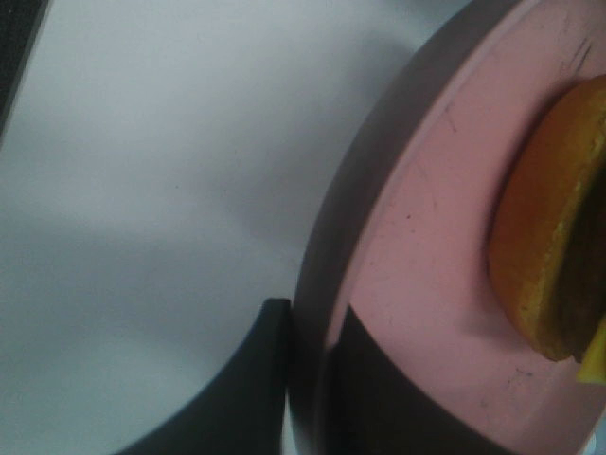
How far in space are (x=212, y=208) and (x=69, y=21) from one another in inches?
3.71

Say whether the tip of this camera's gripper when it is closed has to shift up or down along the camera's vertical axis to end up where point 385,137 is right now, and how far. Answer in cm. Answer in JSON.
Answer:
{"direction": "up", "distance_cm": 4.5}

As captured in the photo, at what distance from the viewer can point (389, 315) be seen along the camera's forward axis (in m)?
0.13

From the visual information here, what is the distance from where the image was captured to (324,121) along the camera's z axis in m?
0.24

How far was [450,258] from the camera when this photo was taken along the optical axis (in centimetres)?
14.0

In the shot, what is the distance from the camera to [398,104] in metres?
0.09

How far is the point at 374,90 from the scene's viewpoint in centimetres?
25.5

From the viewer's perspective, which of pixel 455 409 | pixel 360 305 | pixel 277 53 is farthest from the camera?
pixel 277 53

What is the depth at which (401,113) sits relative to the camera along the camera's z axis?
8.8cm

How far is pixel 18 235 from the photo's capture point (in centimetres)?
17.9

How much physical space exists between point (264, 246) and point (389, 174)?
173mm

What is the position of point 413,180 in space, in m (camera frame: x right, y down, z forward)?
(0.028, -0.007, 0.122)

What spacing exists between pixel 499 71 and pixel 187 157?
13.2 cm

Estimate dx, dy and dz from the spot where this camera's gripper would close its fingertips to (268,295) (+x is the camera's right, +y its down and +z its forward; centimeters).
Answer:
(-1.9, 1.7, 14.3)

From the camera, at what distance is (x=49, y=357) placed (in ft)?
0.67

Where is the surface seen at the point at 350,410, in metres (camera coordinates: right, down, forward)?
(0.007, 0.030, 0.071)

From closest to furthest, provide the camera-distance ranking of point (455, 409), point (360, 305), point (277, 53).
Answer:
point (360, 305), point (455, 409), point (277, 53)

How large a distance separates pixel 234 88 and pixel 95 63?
0.185 ft

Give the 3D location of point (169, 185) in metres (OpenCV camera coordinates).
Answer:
(-0.058, -0.010, 0.206)

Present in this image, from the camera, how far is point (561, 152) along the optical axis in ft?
0.43

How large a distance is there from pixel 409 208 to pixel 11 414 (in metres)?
0.19

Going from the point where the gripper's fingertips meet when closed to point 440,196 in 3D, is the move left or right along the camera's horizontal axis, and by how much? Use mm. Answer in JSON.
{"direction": "right", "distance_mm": 38}

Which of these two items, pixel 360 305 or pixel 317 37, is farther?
pixel 317 37

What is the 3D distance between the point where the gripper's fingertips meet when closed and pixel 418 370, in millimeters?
45

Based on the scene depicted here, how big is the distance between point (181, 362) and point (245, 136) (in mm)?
121

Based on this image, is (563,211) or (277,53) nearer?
(563,211)

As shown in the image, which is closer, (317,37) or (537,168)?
(537,168)
